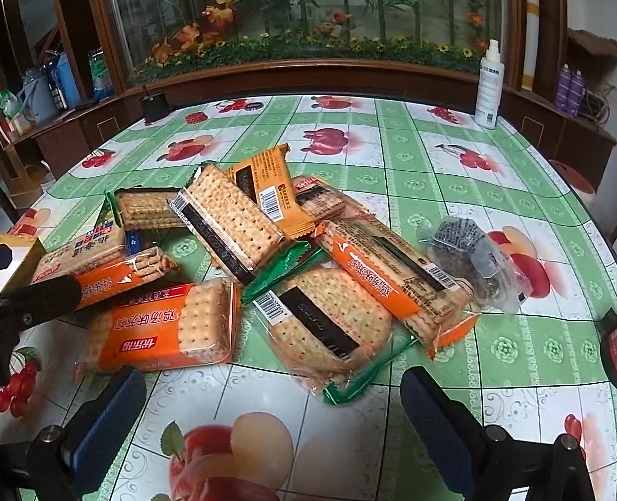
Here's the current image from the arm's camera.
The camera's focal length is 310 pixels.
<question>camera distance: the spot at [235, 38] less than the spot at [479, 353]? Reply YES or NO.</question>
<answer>NO.</answer>
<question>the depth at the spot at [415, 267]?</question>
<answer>7.2 inches or so.</answer>
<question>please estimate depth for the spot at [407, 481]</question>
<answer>Around 4.5 inches.</answer>
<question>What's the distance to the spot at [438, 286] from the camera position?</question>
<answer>About 6.8 inches from the camera.</answer>
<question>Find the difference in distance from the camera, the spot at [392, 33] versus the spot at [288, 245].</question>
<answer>30.5 inches farther.</answer>
